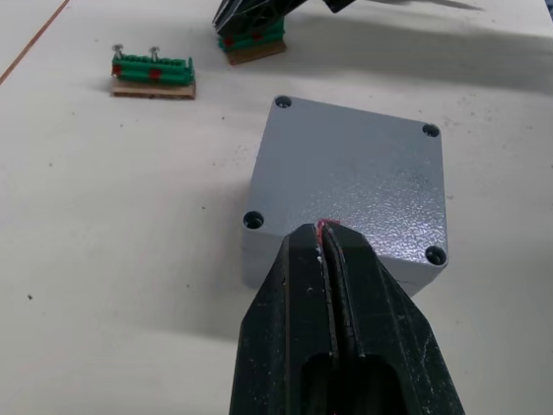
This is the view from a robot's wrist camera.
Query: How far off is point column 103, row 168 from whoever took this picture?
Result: It's 21 centimetres away.
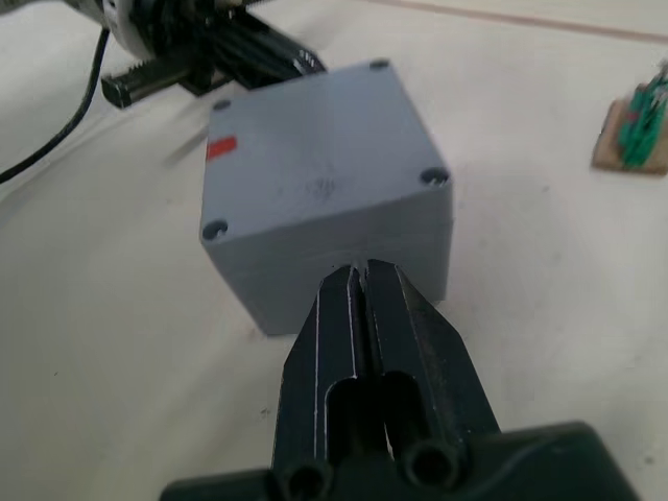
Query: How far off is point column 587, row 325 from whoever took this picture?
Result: It's 13 centimetres away.
